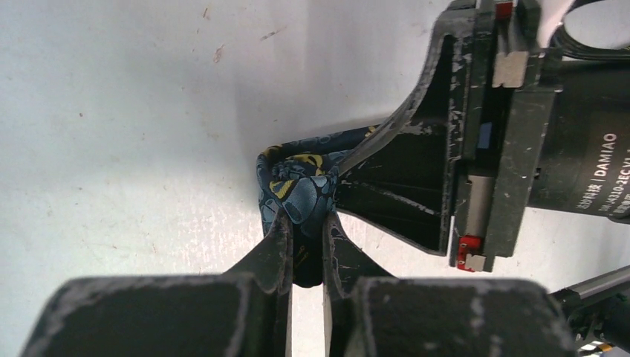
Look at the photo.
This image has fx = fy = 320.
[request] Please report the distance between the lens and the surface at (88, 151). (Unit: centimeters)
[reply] 15.9 cm, roughly.
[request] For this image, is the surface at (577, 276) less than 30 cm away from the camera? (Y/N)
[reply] N
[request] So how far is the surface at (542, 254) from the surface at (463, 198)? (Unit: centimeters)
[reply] About 31.5 cm.
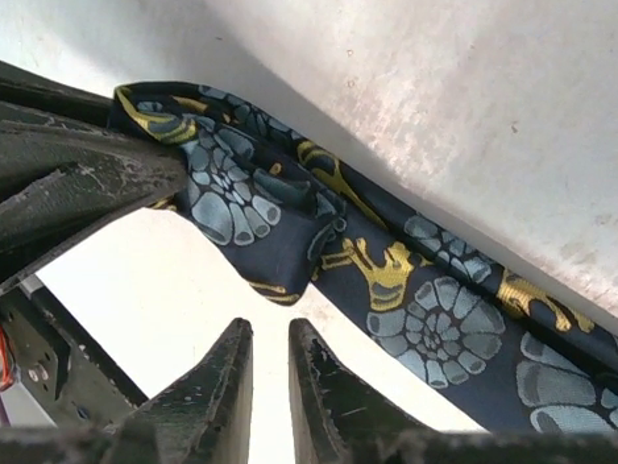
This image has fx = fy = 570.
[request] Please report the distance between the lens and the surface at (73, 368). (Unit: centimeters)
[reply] 35.8 cm, roughly.
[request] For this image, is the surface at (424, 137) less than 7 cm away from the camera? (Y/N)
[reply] N
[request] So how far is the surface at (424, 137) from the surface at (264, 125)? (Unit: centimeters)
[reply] About 5.3 cm.
